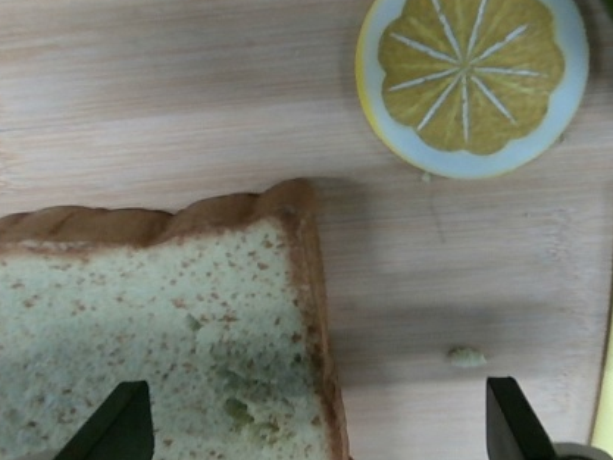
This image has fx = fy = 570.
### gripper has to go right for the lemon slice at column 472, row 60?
yes

